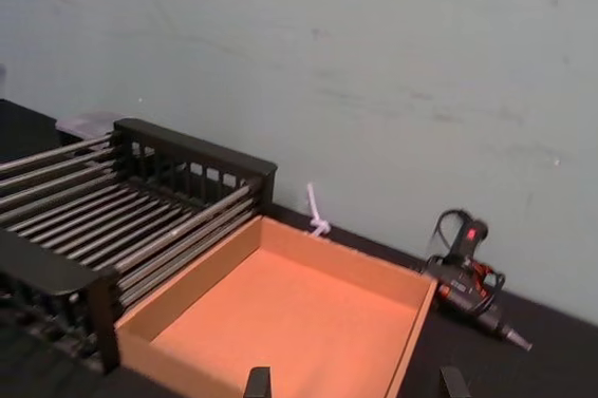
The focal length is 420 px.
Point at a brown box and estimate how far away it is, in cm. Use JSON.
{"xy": [290, 301], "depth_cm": 40.4}
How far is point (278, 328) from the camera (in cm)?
37.1
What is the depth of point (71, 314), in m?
0.297
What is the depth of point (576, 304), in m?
0.465
